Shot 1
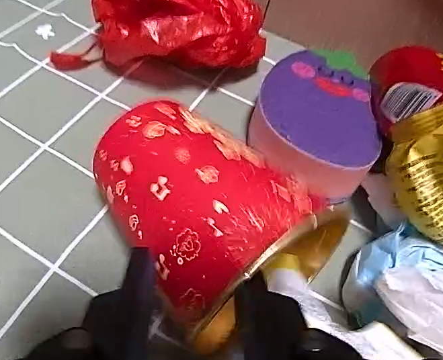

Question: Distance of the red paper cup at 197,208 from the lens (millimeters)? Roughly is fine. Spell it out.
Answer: One hundred twenty-five millimetres.

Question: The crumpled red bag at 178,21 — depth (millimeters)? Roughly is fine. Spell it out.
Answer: Two hundred two millimetres.

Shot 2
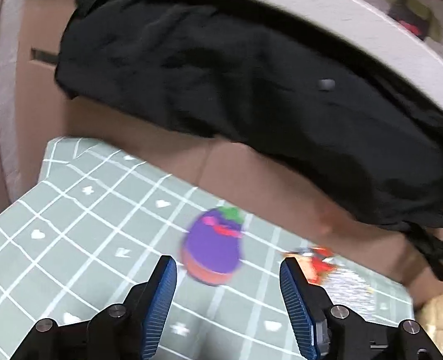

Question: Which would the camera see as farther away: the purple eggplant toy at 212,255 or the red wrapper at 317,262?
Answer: The red wrapper.

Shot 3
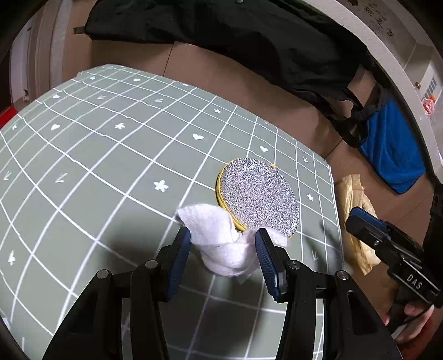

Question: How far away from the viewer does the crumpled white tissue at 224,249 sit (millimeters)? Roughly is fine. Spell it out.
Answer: One hundred nineteen millimetres.

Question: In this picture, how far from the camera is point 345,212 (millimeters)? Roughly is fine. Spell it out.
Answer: Two hundred sixty-three millimetres.

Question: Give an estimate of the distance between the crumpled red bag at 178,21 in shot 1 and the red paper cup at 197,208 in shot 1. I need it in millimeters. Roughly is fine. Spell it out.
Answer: One hundred twenty millimetres.

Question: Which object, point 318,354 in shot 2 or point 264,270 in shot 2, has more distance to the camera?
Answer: Point 264,270 in shot 2.

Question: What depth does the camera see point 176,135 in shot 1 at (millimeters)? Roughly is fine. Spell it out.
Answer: One hundred forty-nine millimetres.

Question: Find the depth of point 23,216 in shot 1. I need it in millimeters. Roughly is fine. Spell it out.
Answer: One hundred sixty-five millimetres.

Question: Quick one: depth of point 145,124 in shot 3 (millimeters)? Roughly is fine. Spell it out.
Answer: One hundred ninety-eight millimetres.

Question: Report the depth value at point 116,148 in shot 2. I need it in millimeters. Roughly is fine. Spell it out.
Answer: Four hundred two millimetres.

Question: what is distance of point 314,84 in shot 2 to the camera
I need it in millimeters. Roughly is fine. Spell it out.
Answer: Two hundred sixty-five millimetres.

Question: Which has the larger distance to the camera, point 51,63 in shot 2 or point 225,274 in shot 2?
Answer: Point 51,63 in shot 2.

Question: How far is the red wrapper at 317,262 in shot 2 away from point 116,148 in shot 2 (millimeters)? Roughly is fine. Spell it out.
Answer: Three hundred sixty-four millimetres.

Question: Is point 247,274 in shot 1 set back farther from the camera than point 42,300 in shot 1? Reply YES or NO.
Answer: NO.

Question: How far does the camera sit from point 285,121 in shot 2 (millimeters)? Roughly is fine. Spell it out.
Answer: Two hundred ninety-one millimetres.

